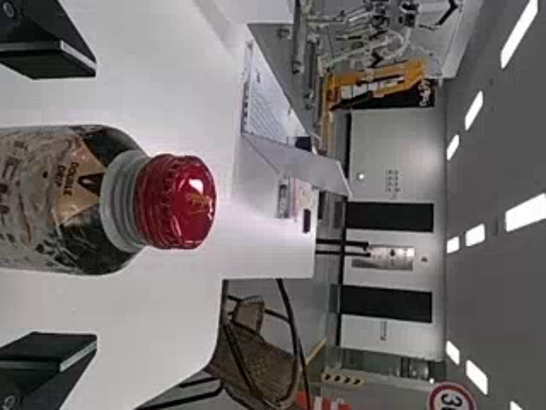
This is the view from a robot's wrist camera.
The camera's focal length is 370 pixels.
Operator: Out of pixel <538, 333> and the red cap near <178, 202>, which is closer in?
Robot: the red cap near <178, 202>
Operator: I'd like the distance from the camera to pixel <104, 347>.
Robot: approximately 0.29 m
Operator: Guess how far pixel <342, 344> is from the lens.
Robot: approximately 8.46 m
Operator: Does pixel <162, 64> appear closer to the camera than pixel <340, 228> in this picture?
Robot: yep
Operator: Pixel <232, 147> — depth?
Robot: approximately 0.53 m
